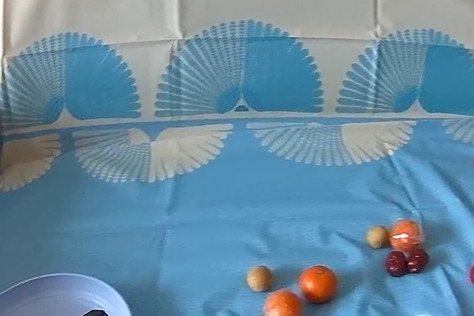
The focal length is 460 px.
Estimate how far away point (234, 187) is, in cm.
61.4
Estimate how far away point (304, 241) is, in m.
0.518
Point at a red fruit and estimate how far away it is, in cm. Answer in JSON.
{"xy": [397, 268], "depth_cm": 46.2}
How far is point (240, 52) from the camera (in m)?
0.686
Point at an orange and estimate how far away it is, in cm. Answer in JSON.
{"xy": [317, 284], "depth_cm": 43.8}
